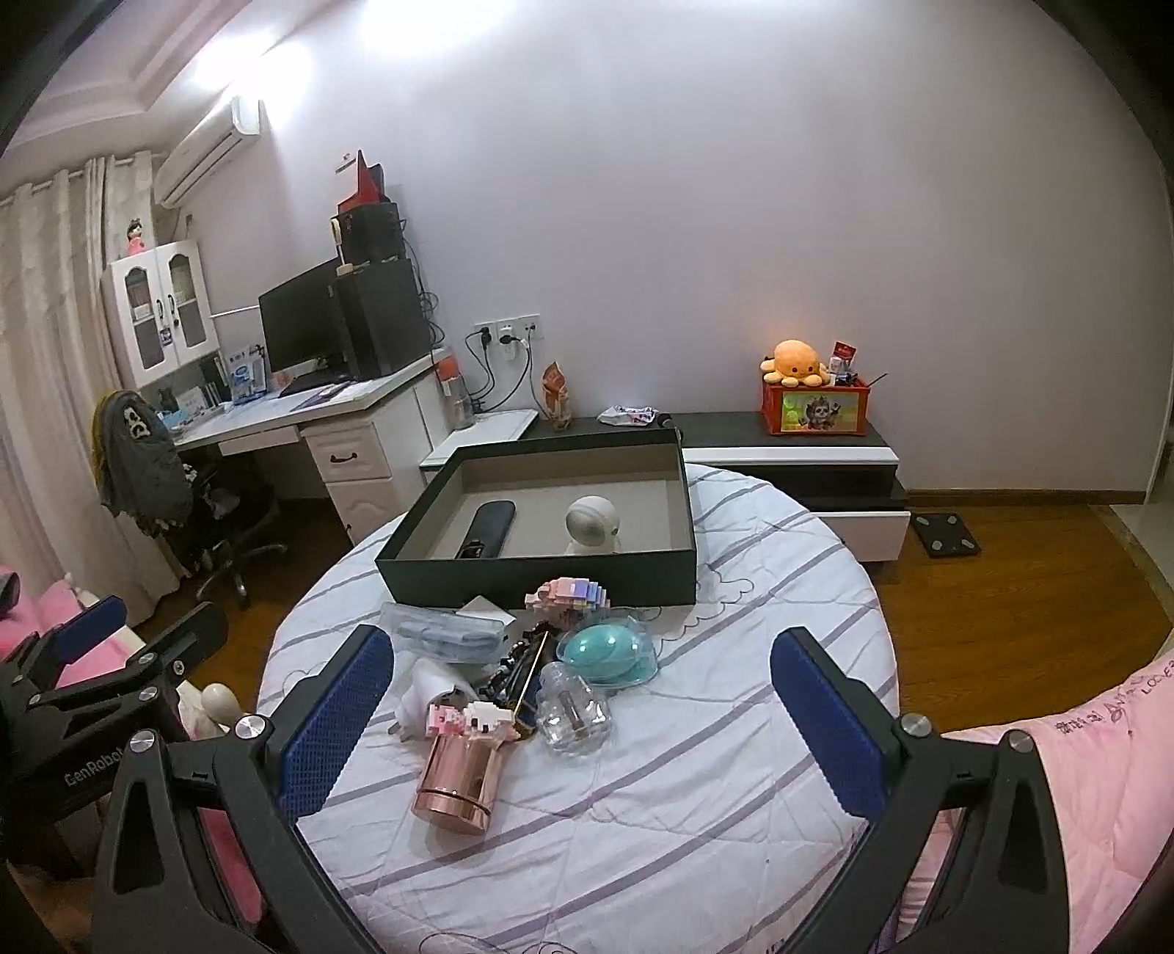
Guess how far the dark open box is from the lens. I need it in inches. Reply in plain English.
The depth is 14.1 in.
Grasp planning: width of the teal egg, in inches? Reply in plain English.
About 2.6 in across.
